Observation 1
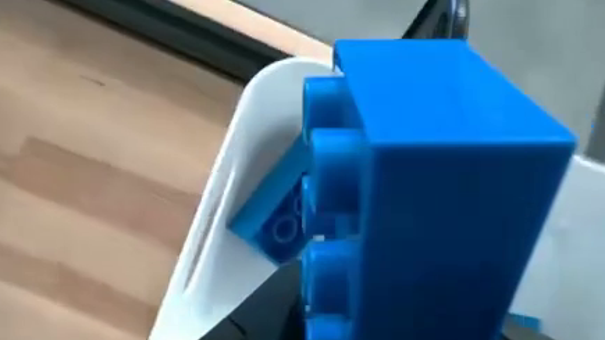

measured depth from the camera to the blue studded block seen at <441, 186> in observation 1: 0.051 m
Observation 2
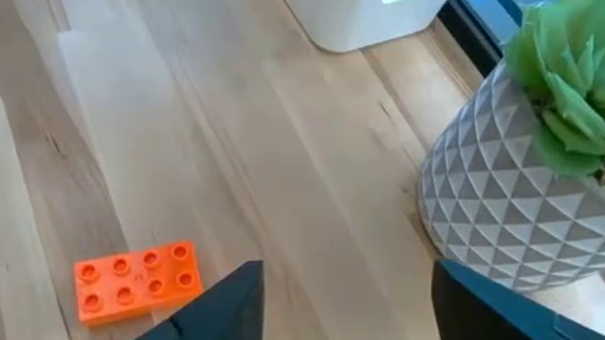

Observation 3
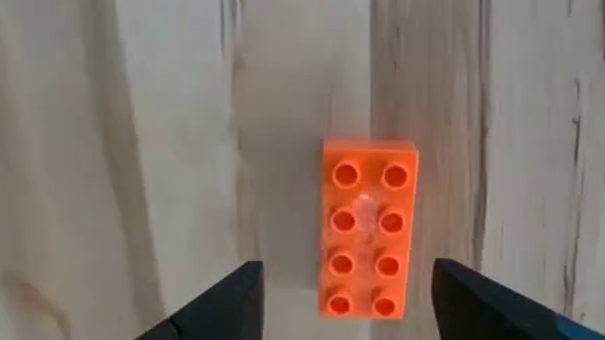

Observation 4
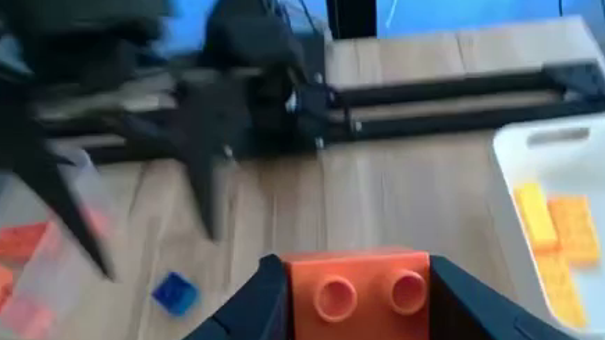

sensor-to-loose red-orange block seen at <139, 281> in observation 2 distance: 0.241 m
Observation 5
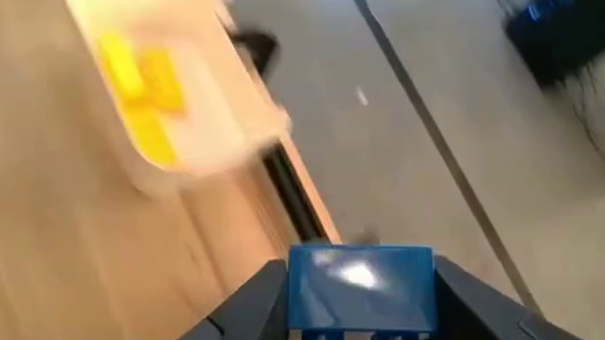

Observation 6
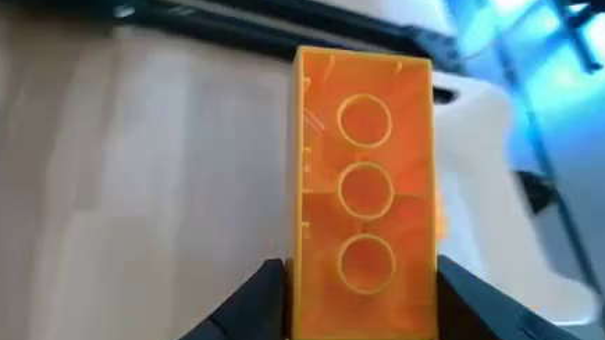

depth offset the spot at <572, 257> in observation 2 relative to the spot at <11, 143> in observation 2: -0.060 m
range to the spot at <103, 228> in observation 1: 0.231 m
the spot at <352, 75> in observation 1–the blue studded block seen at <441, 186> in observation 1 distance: 0.024 m
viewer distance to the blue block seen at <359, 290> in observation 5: 0.092 m
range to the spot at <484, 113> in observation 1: 0.055 m
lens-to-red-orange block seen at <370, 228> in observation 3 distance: 0.152 m
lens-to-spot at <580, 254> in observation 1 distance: 0.211 m
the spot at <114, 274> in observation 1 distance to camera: 0.226 m
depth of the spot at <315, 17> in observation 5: 1.989 m
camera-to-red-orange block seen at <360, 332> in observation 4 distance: 0.092 m
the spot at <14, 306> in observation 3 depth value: 0.197 m
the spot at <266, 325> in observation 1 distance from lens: 0.070 m
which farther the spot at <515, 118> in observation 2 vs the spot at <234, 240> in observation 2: the spot at <234, 240> in observation 2
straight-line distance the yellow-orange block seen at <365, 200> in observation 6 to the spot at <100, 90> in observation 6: 0.292 m
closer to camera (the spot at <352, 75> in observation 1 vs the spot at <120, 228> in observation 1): the spot at <352, 75> in observation 1
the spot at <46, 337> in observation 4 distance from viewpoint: 0.439 m
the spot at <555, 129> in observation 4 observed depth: 0.421 m
